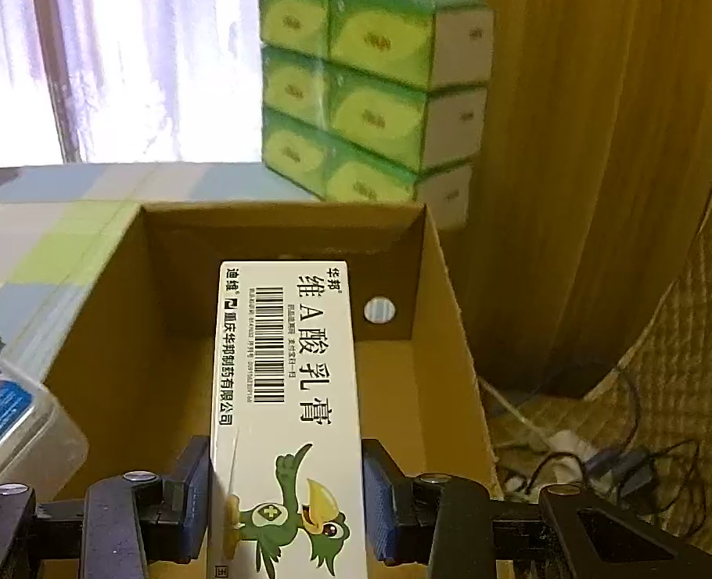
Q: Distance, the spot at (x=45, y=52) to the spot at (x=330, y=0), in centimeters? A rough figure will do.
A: 123 centimeters.
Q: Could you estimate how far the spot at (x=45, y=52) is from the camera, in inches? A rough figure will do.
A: 54 inches.
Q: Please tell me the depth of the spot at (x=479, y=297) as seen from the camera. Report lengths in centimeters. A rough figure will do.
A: 88 centimeters.
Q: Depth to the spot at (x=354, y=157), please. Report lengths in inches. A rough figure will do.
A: 24 inches.
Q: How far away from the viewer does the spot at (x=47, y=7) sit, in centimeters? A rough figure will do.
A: 129 centimeters.
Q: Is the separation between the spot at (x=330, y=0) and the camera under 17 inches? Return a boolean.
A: False
